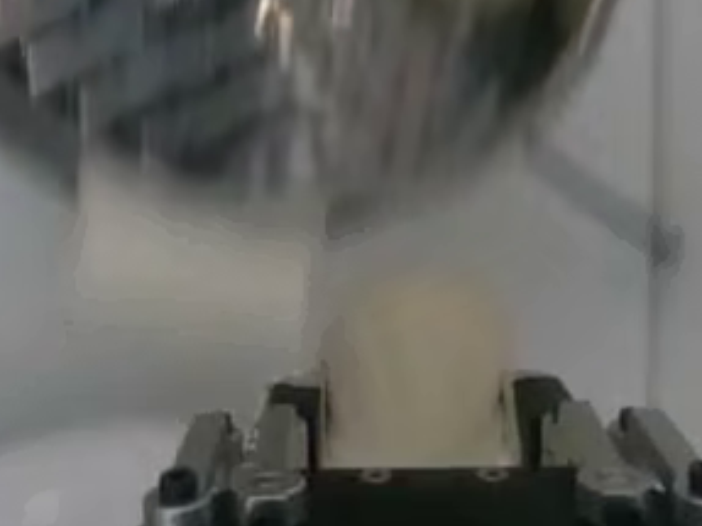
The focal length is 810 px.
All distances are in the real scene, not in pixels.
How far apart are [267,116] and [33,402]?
217mm

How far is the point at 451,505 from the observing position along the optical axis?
15.4 cm

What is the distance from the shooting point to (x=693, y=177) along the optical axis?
55.2 cm

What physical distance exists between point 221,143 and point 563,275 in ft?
0.990

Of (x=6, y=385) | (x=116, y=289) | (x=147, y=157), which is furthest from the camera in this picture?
(x=6, y=385)

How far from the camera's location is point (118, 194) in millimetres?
274

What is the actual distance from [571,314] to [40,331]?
1.091 feet

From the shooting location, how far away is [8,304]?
0.442 meters

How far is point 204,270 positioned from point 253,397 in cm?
20.9

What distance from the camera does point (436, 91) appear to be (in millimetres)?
356

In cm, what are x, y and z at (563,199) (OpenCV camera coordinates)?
(14.7, -4.4, 55.2)

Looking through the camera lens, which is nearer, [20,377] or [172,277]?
[172,277]

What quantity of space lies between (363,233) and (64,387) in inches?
7.56

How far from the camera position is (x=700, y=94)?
1.825 feet

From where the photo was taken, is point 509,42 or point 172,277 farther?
point 509,42

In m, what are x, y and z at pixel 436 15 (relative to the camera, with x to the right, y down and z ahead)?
(0.039, -0.112, 0.359)

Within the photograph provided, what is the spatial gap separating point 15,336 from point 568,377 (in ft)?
1.125

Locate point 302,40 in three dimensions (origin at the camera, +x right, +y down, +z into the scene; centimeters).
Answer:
(-2.1, -9.5, 34.1)

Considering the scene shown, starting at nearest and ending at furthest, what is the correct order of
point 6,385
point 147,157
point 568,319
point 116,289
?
point 116,289, point 147,157, point 6,385, point 568,319

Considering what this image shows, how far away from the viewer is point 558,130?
1.822ft

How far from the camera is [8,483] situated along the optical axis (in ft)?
1.398

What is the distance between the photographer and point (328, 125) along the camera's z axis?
34.3 centimetres

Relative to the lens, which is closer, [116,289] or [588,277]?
[116,289]
